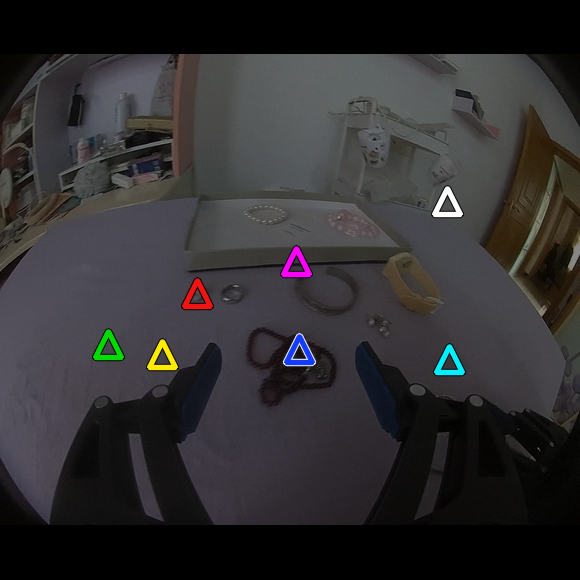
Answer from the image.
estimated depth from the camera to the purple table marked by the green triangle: 5.7 inches
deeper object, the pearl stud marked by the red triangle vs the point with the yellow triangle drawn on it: the pearl stud marked by the red triangle
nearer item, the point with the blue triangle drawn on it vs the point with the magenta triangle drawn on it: the point with the blue triangle drawn on it
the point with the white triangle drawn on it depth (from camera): 43.0 inches
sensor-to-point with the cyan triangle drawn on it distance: 7.1 inches
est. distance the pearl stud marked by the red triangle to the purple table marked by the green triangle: 4.0 inches
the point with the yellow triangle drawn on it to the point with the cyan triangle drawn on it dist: 10.7 inches
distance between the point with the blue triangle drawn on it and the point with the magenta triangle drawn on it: 4.4 inches
